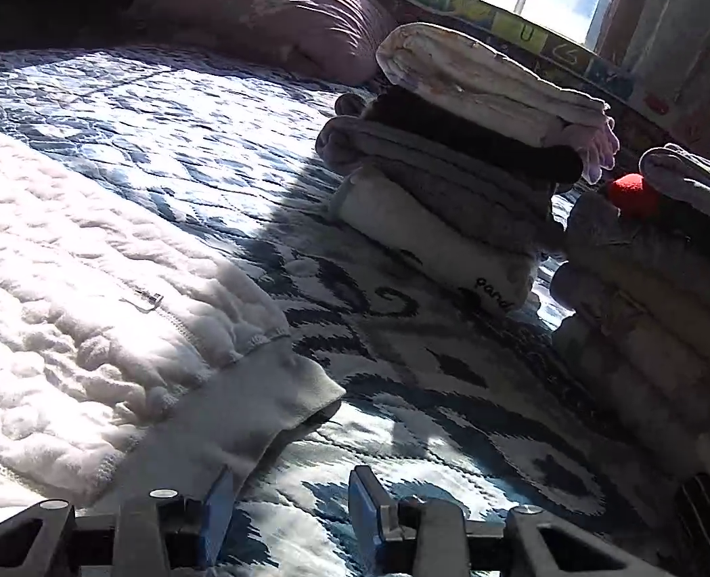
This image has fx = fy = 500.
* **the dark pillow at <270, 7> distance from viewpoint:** 119.8 cm
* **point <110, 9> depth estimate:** 145.0 cm
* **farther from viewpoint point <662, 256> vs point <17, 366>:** point <662, 256>
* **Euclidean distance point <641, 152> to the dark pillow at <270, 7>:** 128.0 cm
